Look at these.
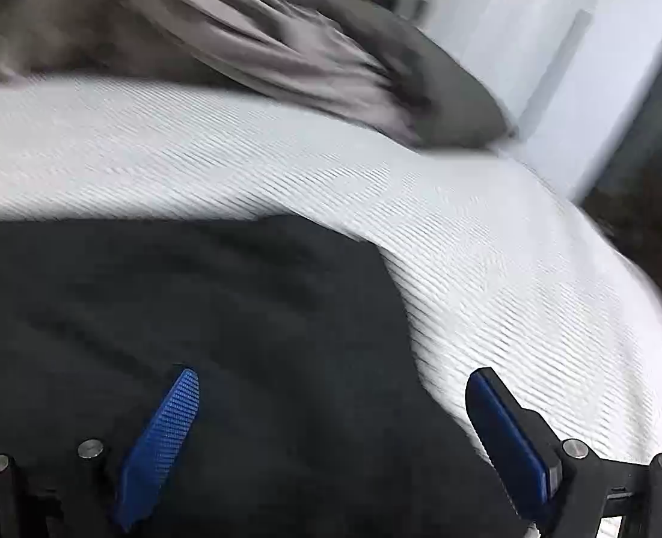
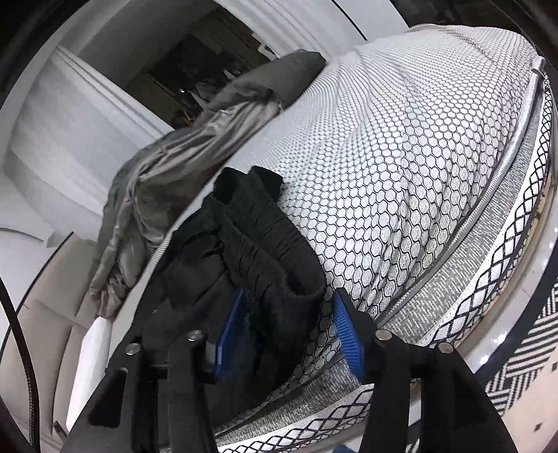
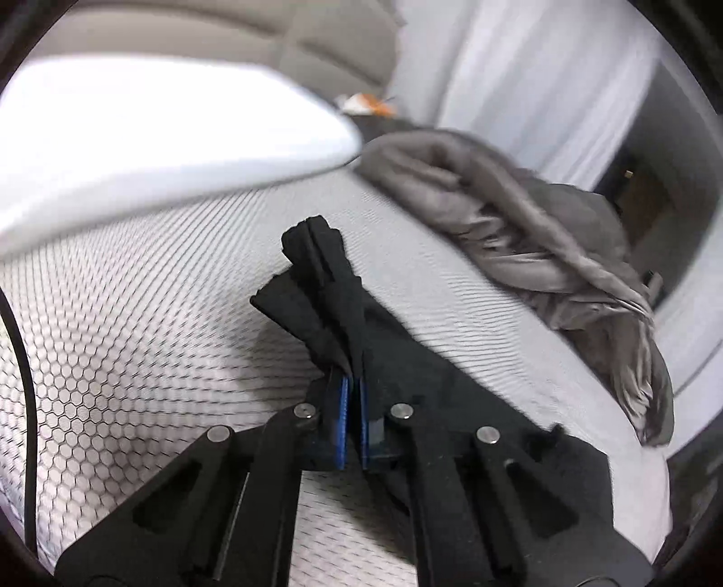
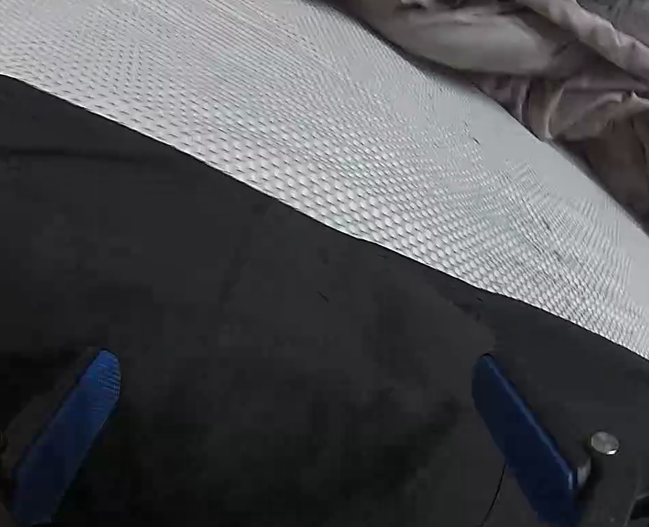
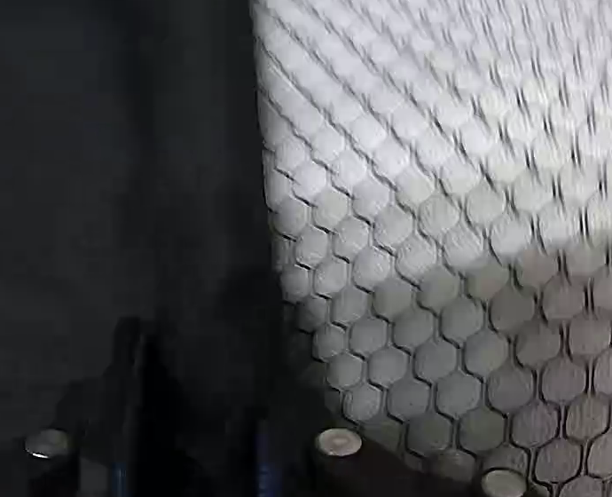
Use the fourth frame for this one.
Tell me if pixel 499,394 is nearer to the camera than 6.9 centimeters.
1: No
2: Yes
1
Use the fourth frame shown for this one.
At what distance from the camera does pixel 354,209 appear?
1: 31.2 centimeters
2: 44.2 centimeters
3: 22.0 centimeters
1
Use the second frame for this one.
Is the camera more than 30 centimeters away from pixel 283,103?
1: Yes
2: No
1
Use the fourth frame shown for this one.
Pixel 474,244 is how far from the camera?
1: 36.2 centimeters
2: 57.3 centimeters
1
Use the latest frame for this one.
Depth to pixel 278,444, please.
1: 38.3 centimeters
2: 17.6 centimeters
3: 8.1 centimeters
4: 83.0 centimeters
3
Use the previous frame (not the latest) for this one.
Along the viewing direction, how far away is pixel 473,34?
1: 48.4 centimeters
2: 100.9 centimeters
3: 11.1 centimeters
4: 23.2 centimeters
1
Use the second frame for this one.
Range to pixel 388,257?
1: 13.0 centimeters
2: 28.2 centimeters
1
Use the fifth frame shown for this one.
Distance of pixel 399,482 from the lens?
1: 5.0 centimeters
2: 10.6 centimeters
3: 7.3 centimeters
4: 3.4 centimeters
3
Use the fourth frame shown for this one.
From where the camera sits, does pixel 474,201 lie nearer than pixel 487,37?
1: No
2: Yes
2
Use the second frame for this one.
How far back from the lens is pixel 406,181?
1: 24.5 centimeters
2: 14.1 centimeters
2
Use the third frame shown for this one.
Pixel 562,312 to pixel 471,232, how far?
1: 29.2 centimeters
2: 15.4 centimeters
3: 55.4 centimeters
1
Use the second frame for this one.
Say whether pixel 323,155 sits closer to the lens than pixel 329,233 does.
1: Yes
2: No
2
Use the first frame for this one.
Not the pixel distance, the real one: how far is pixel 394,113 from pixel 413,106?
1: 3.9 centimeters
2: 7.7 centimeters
1
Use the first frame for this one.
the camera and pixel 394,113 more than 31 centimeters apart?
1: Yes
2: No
1
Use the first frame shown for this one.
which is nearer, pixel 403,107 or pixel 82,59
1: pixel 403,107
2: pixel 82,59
2
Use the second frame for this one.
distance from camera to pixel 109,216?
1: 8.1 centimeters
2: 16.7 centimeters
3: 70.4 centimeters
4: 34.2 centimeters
3
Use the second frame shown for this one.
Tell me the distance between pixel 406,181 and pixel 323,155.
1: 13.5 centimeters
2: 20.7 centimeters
1
